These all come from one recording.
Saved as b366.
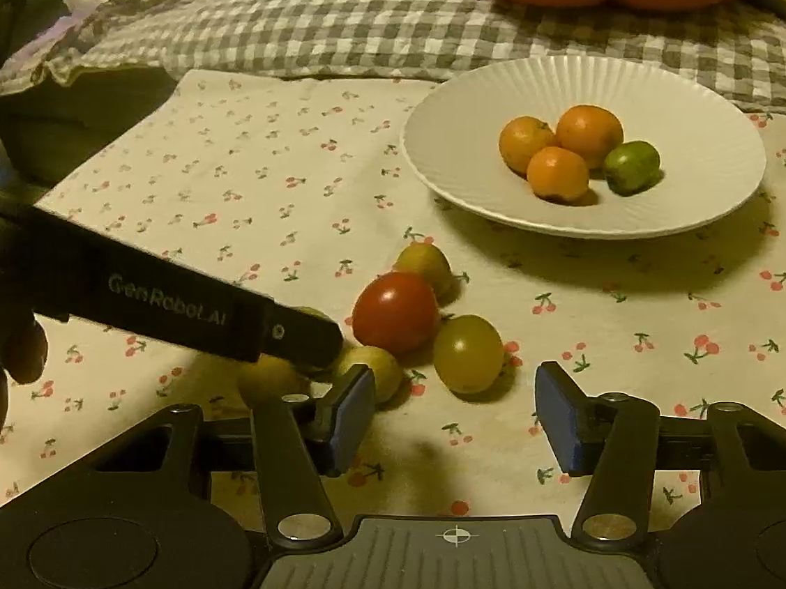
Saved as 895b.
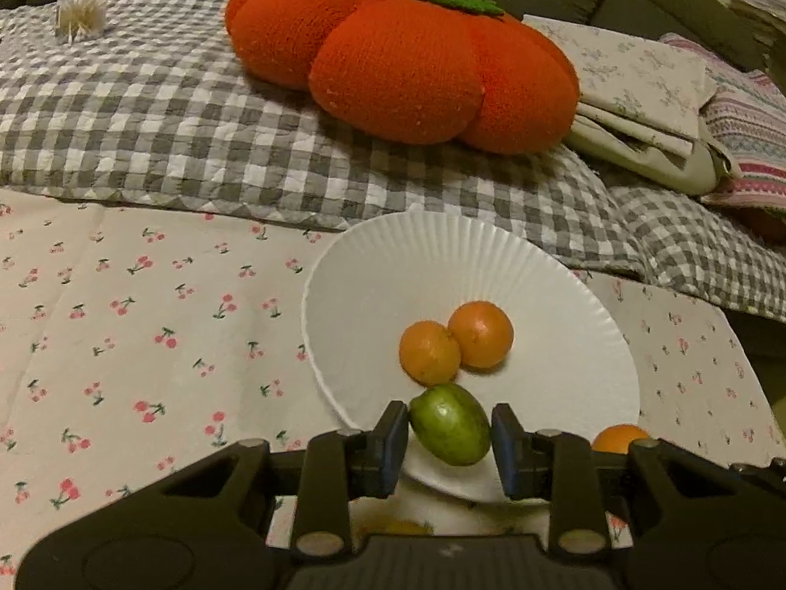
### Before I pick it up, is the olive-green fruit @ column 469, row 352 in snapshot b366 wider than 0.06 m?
no

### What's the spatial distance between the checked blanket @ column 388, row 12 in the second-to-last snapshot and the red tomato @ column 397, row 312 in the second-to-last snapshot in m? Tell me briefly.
0.357 m or so.

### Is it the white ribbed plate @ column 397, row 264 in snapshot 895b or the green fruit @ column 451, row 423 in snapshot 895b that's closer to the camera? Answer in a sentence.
I'd say the green fruit.

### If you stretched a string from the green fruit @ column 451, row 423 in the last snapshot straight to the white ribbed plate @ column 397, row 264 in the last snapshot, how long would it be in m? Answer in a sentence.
That's roughly 0.159 m.

